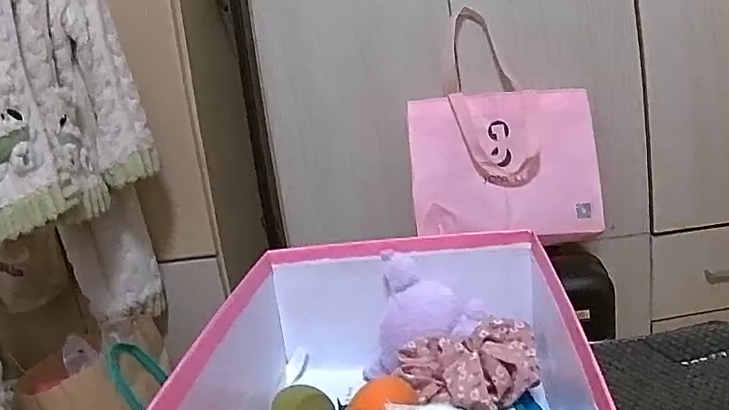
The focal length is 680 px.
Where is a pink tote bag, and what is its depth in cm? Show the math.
Pixel: (491, 160)
Edge pixels: (409, 132), (590, 119)
Size in pixels = sqrt((590 - 409)^2 + (132 - 119)^2) = 181 px
Actual size: about 30.7 cm
Distance from the camera = focal length * actual size / size in pixels = 680 * 30.7 / 181 = 115.3 cm
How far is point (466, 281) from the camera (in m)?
0.500
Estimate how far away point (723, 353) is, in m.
0.489
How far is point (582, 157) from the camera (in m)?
1.084
